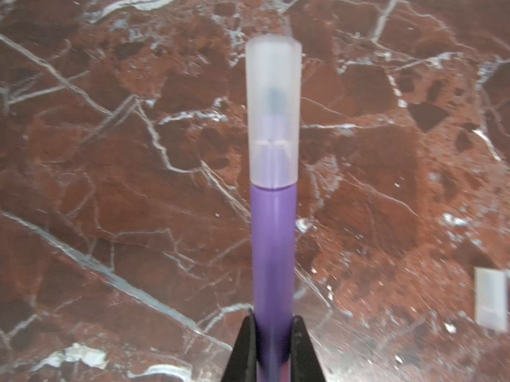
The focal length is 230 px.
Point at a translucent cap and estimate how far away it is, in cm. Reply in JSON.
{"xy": [272, 52], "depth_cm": 5.7}
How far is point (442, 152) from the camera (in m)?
0.174
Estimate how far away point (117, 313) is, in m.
0.169
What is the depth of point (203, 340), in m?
0.164
